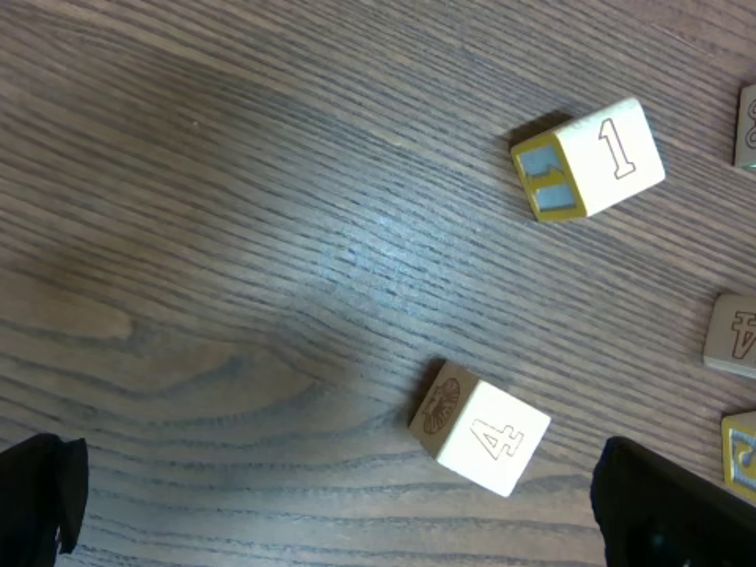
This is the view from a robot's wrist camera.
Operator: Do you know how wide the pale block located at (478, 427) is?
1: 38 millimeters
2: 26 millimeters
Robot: 1: 38 millimeters
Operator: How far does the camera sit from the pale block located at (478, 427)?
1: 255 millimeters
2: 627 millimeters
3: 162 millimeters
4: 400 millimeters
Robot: 3: 162 millimeters
